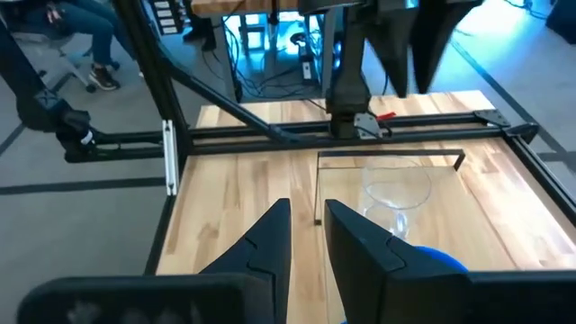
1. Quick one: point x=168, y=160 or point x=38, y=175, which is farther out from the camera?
point x=38, y=175
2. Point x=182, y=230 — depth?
54.1 cm
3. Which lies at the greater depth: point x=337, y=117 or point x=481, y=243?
point x=337, y=117
